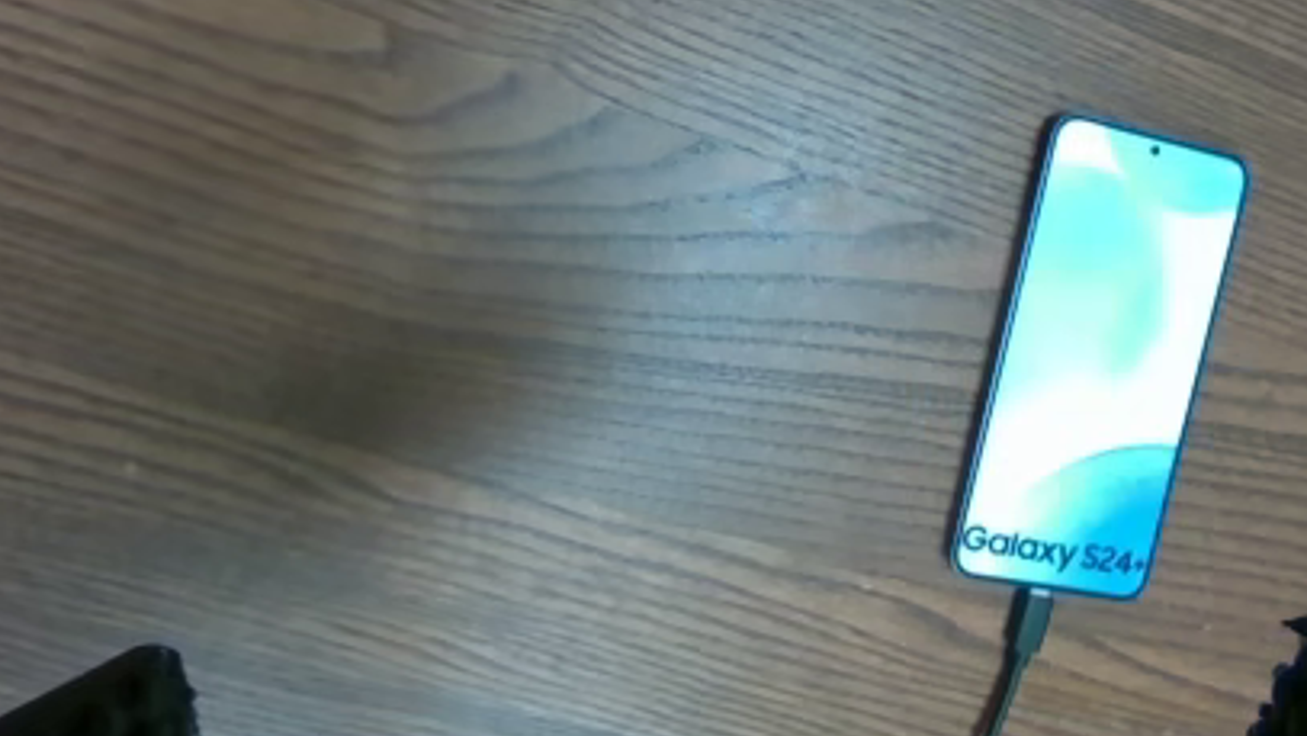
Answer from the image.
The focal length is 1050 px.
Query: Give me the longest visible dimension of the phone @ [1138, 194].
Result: 15.5 centimetres.
